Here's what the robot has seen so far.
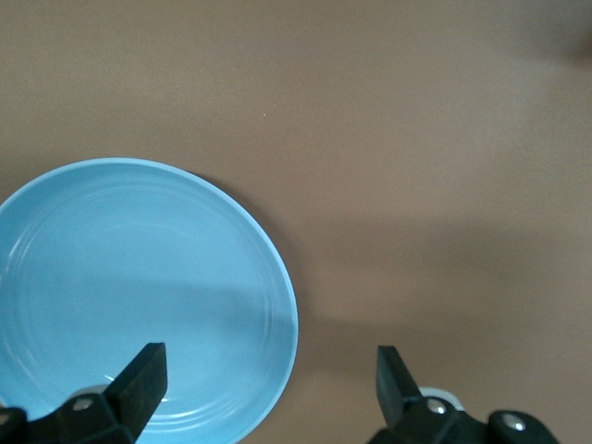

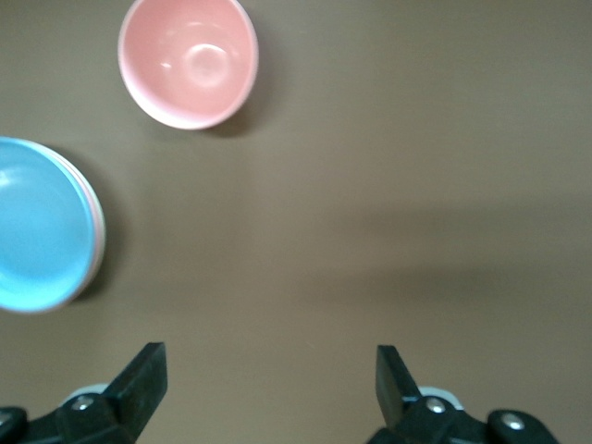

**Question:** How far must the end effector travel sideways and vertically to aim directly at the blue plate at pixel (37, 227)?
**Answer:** 11.8 in to the left; 1.0 in up.

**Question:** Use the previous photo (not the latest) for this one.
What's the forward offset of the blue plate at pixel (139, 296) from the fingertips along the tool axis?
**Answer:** 2.7 in.

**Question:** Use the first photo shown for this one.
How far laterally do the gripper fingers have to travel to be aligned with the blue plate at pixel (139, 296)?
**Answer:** 3.6 in to the left.

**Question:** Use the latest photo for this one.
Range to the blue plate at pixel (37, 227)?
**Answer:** 16.7 in.

